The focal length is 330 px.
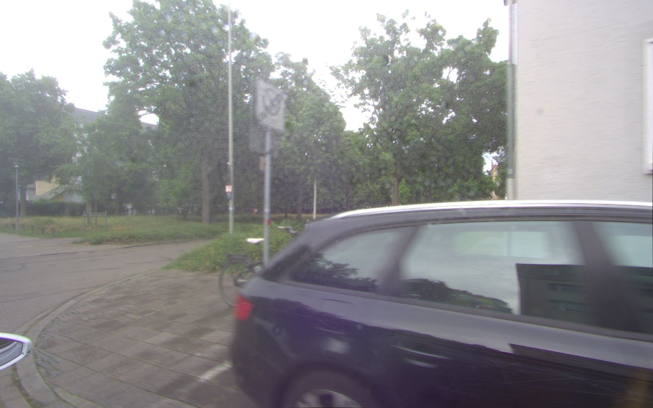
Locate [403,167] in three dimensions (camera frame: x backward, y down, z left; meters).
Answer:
(-24.20, -2.96, -5.54)

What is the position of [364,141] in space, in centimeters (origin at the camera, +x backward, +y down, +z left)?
(-3632, -714, -407)

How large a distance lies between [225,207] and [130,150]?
27242 mm

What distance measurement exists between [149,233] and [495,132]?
18002 millimetres

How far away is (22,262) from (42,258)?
1.23m

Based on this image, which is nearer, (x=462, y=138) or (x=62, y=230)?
(x=462, y=138)

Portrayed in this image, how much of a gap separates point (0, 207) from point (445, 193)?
48.6 metres

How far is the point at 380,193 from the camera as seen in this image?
6759 cm

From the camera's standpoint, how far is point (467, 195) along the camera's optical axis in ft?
214

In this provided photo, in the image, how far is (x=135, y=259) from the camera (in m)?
10.7

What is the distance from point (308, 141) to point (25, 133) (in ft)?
87.3

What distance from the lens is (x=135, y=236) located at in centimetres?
1651

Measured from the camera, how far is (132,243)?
15755mm

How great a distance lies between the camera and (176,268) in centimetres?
871

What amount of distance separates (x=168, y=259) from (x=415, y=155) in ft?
47.1

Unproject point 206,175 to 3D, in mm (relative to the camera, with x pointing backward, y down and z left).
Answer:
(-20847, -2051, 7536)

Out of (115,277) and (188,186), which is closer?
(115,277)

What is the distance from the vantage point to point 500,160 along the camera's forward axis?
7342 cm

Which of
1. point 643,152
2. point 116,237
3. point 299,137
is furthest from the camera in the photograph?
point 116,237

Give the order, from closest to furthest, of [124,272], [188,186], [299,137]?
[124,272], [299,137], [188,186]

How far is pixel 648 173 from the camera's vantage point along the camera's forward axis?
163 inches

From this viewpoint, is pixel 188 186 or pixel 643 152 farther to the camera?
pixel 188 186

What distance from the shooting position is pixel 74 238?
1730cm
